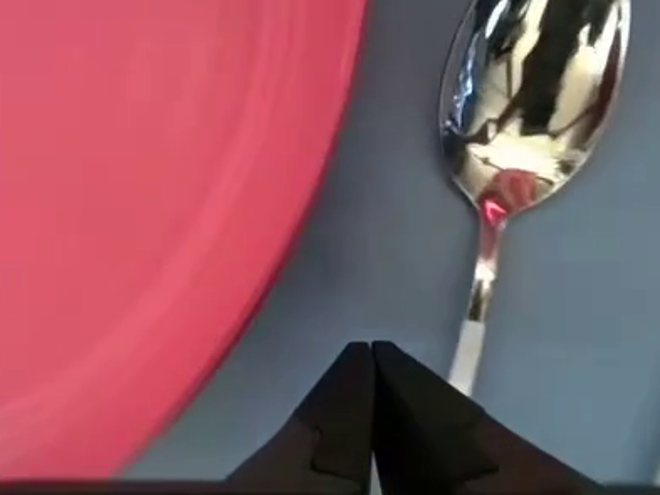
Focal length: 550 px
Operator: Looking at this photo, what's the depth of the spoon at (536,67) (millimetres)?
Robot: around 114 mm
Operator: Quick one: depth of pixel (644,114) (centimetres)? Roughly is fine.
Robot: around 12 cm
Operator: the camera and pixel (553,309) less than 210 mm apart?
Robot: yes
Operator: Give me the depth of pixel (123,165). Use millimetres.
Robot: around 128 mm
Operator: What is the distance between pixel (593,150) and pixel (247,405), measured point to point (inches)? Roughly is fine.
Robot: around 4 in
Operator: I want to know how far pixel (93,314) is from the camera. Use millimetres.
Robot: around 127 mm
